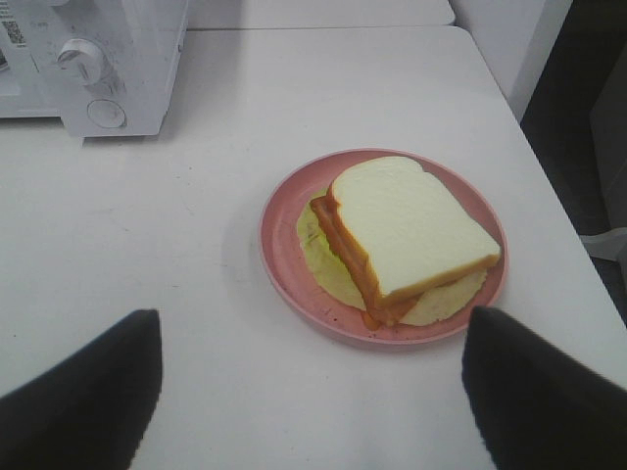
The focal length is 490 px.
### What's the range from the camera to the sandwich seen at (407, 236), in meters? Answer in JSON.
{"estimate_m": 0.386}

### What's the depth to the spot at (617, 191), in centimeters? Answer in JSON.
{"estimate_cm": 137.0}

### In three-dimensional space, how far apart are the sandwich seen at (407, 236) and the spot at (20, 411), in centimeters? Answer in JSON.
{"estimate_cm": 33.4}

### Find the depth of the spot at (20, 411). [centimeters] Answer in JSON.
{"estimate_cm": 7.4}

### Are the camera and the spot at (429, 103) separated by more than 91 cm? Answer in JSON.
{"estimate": false}

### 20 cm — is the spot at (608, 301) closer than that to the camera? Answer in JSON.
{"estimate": false}

